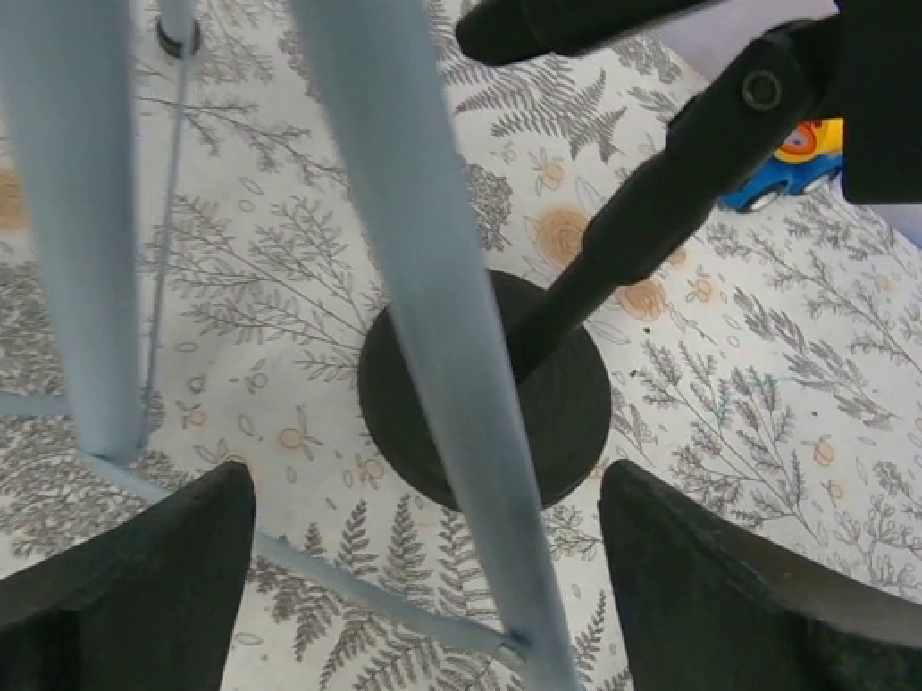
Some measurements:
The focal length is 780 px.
1. Compute the lateral displacement of the round-based black holder @ (567, 420) from the center of the fingertips. Report lengths in centimetres. A rough figure will do. Count right as positive.
6
2. How far forward until the jaws are level with the round-based black holder @ (567, 420)? Report lengths in centimetres. A rough figure will do.
11
